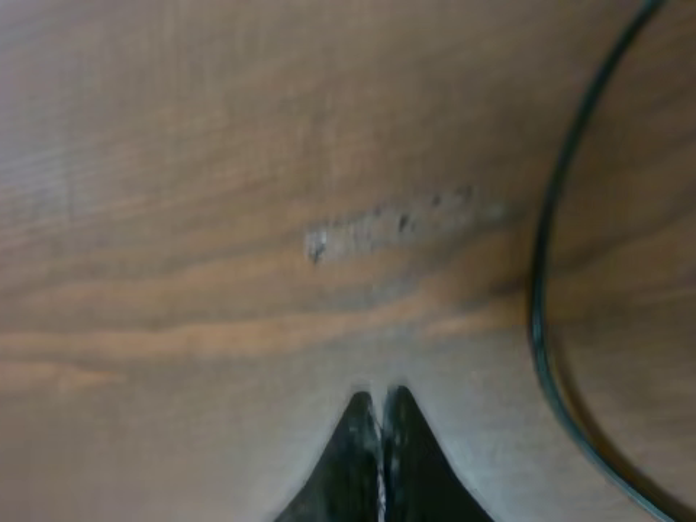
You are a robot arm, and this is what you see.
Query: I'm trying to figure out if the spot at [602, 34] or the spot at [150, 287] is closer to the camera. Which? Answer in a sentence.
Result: The nearer one is the spot at [602, 34].
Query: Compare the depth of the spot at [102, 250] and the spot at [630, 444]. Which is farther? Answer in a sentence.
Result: The farther one is the spot at [102, 250].
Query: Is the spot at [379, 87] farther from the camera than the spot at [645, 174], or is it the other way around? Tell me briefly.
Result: Looks like the spot at [379, 87].
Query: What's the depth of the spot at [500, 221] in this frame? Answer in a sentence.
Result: It's roughly 7.0 inches from the lens.
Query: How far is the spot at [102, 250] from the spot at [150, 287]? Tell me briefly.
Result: 1.4 inches
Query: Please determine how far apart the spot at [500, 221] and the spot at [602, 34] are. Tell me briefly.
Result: About 3.3 inches apart.
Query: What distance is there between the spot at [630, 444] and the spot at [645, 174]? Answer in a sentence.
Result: The distance is about 3.7 inches.
